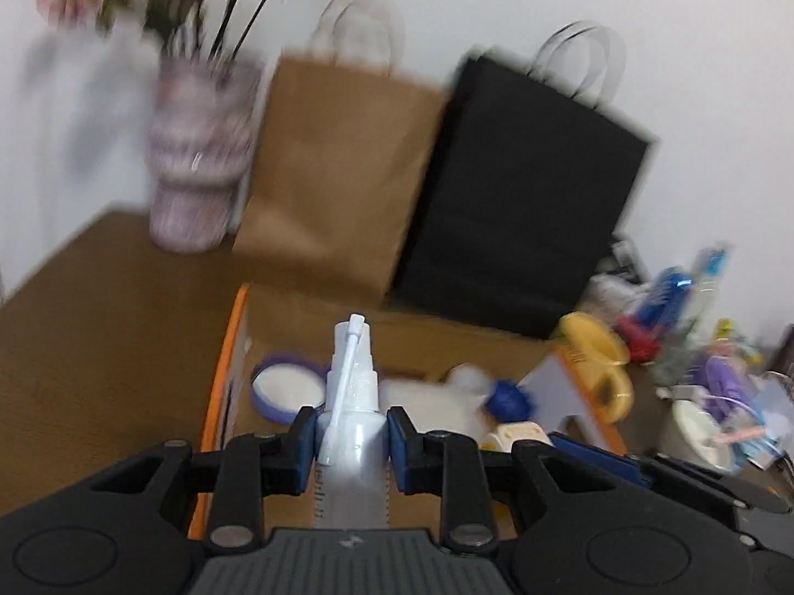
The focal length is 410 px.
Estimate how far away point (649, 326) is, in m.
0.62
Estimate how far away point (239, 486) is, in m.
0.08
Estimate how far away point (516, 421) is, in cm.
37.8
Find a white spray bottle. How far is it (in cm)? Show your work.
Pixel: (350, 434)
Edge pixels: (318, 421), (385, 421)
Span in pixels = 385 - 318 = 67 px
Real span ≈ 2.2 cm
Depth = focal length * real span / span in pixels = 410 * 2.2 / 67 = 13.5 cm
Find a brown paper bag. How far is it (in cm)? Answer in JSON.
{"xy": [347, 137], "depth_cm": 45.4}
